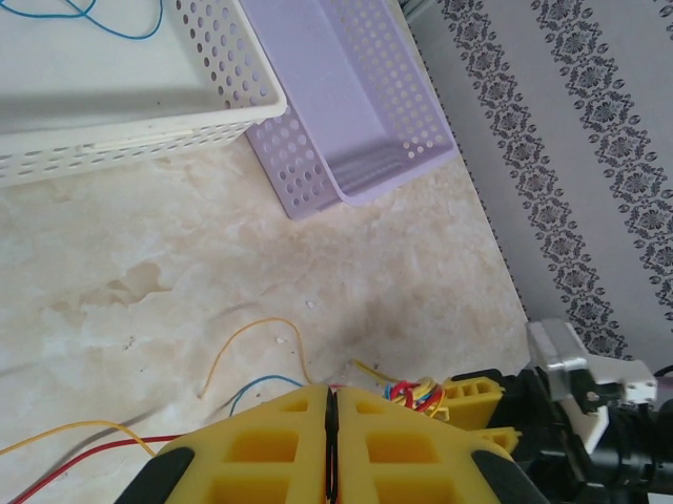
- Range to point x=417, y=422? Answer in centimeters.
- I'd say 7.2 cm.
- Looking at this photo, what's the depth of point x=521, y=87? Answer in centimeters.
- Its depth is about 70.4 cm.
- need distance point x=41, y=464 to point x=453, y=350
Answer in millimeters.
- It's about 442 mm.
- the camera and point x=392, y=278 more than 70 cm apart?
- No.
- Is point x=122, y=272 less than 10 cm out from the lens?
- No.
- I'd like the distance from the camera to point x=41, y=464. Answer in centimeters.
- Approximately 23.7 cm.
